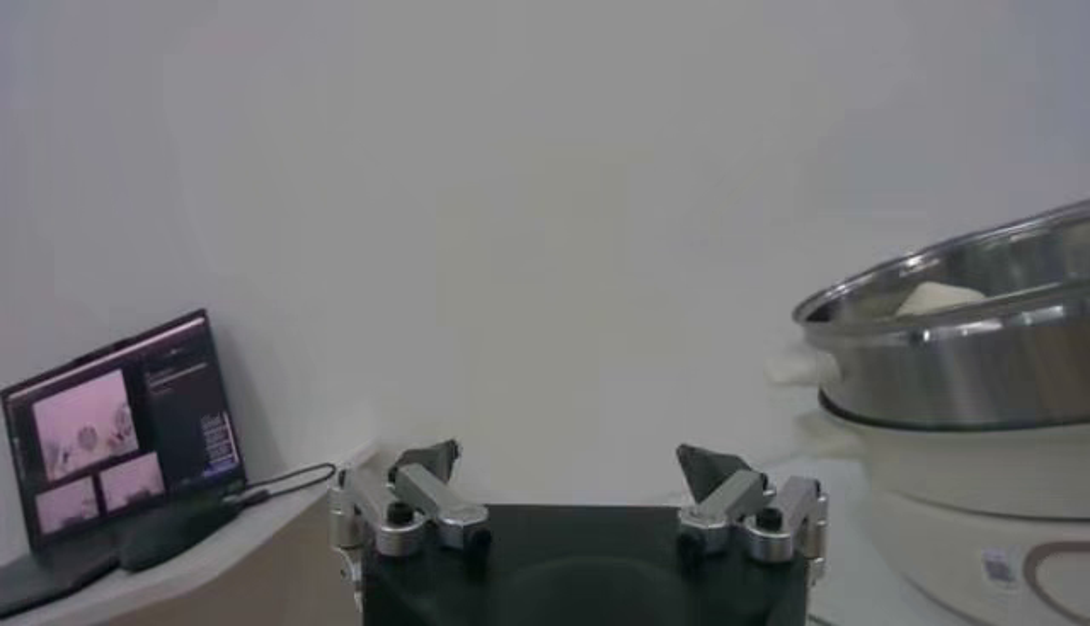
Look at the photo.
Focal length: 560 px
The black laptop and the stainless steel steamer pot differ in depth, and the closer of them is the stainless steel steamer pot.
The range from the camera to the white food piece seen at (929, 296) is 469 millimetres.
